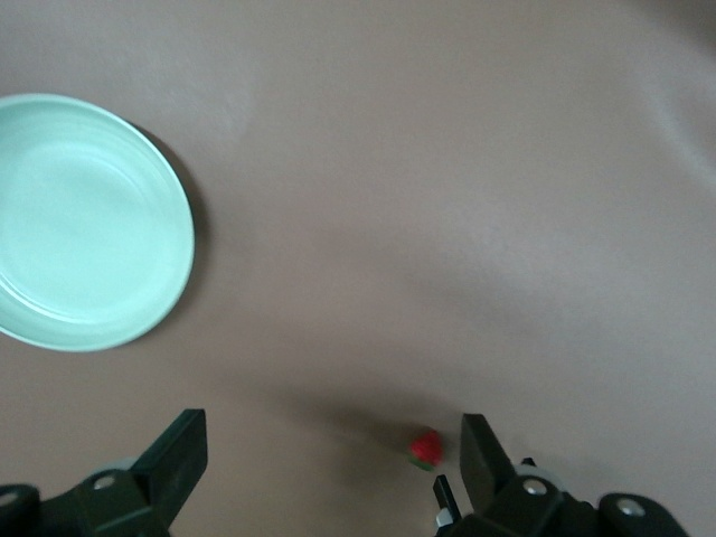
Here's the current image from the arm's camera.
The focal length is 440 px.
[INFO] finger-to-pale mint-green plate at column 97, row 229 gap: 300 mm
